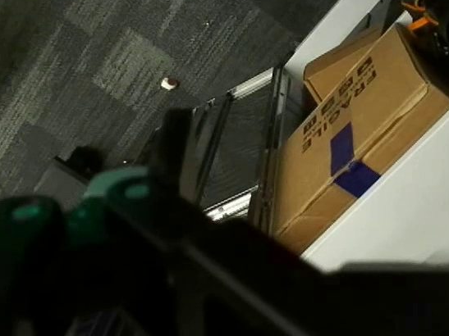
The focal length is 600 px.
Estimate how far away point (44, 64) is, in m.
1.93
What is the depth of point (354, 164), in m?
0.85
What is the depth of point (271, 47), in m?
1.83
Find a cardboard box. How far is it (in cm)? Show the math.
Location: (373, 117)
Endpoints: (275, 212), (422, 65)
Size in pixels = sqrt((422 - 275)^2 + (212 - 65)^2) = 208 px
Real size: about 33.0 cm
Depth = focal length * real size / size in pixels = 600 * 33.0 / 208 = 95.2 cm
